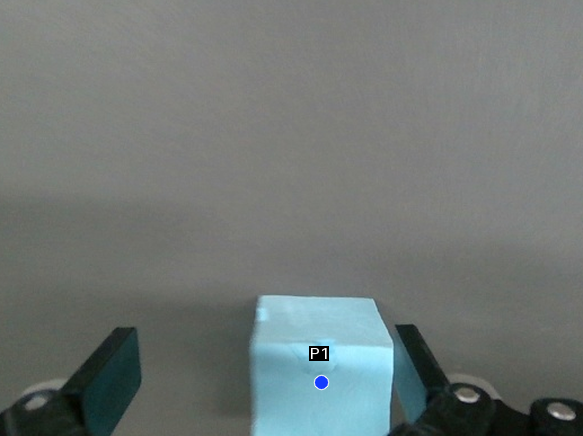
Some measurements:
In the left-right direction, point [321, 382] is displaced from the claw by 2 cm to the right.
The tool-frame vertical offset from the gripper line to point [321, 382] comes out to 2 cm down.
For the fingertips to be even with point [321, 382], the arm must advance 2 cm.
